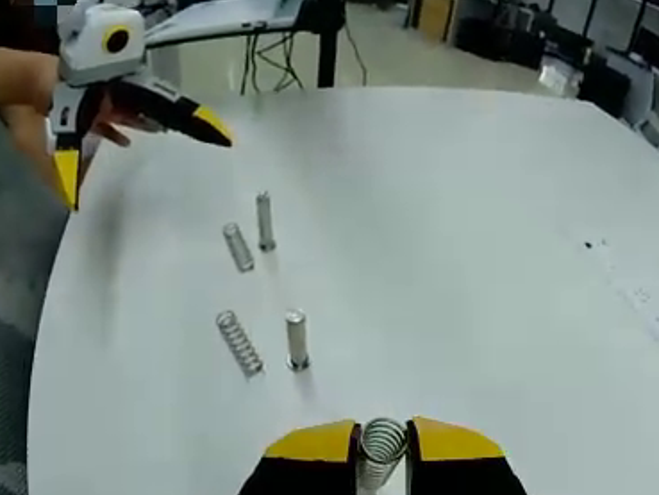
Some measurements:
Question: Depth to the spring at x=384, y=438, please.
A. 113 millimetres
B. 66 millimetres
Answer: A

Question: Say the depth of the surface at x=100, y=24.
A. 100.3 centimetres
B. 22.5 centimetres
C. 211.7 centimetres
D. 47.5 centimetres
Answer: B

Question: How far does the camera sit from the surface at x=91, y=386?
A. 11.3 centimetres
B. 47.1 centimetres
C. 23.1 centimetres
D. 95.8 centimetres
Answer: C

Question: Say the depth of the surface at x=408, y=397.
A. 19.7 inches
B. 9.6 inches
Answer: B

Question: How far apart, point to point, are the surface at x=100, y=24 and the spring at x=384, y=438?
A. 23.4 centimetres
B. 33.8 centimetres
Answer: B

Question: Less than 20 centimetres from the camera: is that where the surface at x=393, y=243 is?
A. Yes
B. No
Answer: B

